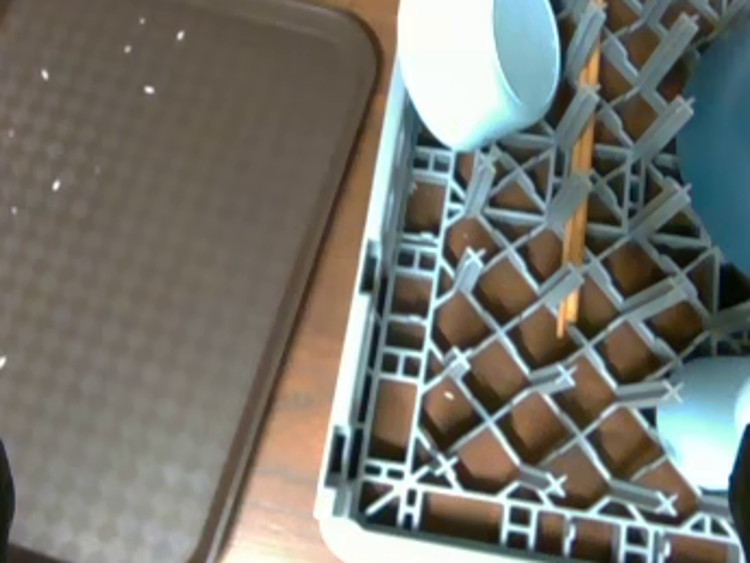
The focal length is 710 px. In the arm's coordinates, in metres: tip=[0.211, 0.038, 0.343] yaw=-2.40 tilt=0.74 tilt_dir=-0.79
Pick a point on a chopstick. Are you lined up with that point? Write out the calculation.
Chopstick: pixel (581, 159)
Spot straight below the gripper: (396, 465)
Offset right in the image: about 0.119 m
Offset up in the image: about 0.186 m
Image right, in the arm's axes = (cos(yaw), sin(yaw)) = (cos(-2.40), sin(-2.40)) = (-0.737, -0.675)
Image up, in the arm's axes = (-sin(yaw), cos(yaw)) = (0.675, -0.737)
Move = offset right * image right + offset up * image up = 0.119 * (-0.737, -0.675) + 0.186 * (0.675, -0.737) = (0.038, -0.217) m
Goal = tip + move = (0.211, 0.038) + (0.038, -0.217) = (0.249, -0.179) m
Distance to move = sqrt(0.038^2 + (-0.217)^2) = 0.220 m
Lined up (within 0.02 m)? 0.220 >= 0.02, so no
